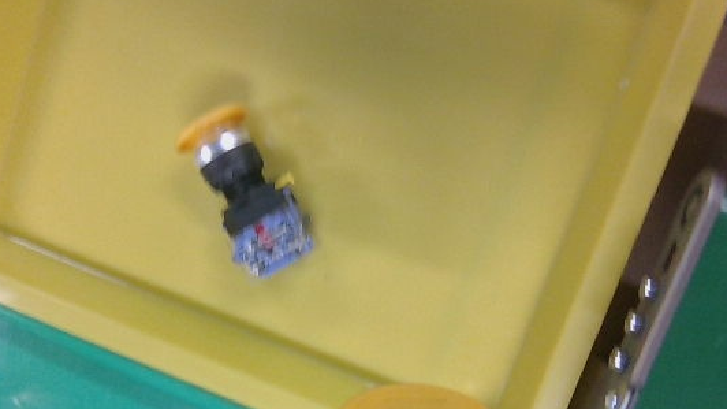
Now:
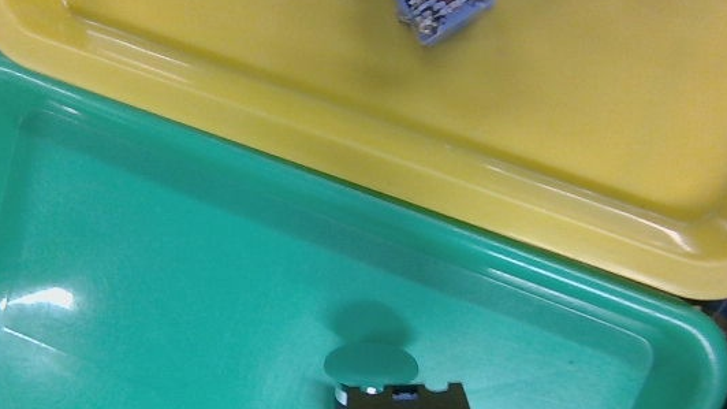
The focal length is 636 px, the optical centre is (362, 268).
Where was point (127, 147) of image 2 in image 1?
[35, 335]
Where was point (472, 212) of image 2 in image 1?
out of view
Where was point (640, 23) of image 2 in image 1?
[434, 263]
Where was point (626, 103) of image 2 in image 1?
[425, 324]
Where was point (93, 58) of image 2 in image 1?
[1, 280]
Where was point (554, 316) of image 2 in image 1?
out of view
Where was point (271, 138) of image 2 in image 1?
[136, 350]
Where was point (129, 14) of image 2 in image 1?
[40, 232]
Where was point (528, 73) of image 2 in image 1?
[349, 296]
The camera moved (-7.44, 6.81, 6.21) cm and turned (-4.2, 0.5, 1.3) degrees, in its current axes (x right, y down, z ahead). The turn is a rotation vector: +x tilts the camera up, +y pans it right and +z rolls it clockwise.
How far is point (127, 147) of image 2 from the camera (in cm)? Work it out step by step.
Match in image 1: (35, 335)
Lens distortion: small
Without the rotation = (35, 335) rotated by (4.2, -0.5, -1.3) degrees = (31, 296)
Disparity in y = 296 - 147 = 149 px
Pixels from centre = 296 - 268 = 28 px
Depth = (focal length · move down - pixels from centre · move ahead) / disparity = (636 · 6.81 - 28 · 6.21) / 149 = (4331.16 - 173.88) / 149 = 4157.28 / 149 = 27.9 cm
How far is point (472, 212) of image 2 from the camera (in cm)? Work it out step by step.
Match in image 1: out of view, so can't triangulate
Depth by eye ≈ 23.4 cm
